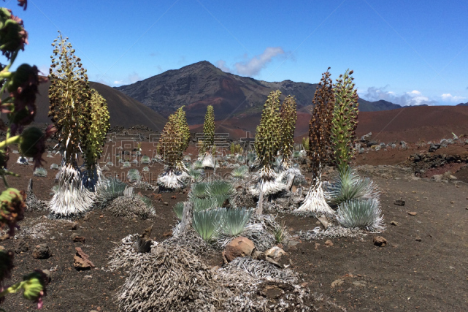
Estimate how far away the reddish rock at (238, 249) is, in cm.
403.9
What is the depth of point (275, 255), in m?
4.40
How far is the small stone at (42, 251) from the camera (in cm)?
428.1
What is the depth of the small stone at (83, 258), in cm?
409.8
